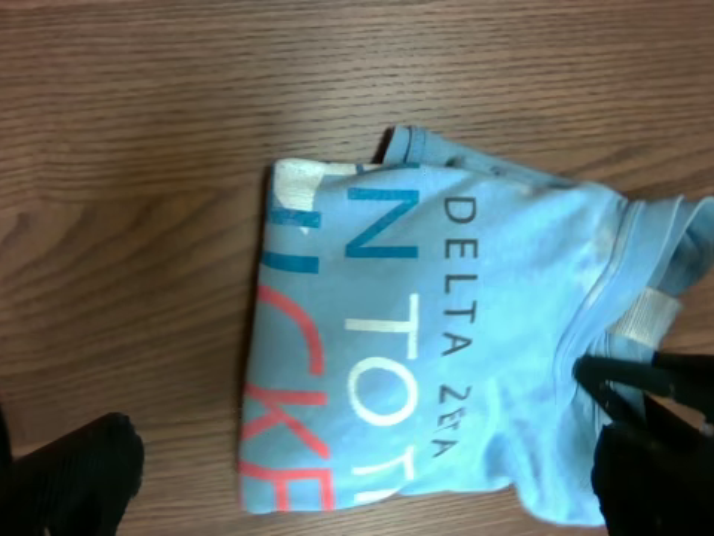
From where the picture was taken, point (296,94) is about 244 millimetres away.
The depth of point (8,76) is 225 millimetres.
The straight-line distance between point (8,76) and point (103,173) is 57 millimetres.
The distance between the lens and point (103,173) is 239 millimetres.
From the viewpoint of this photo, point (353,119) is 250 millimetres away.
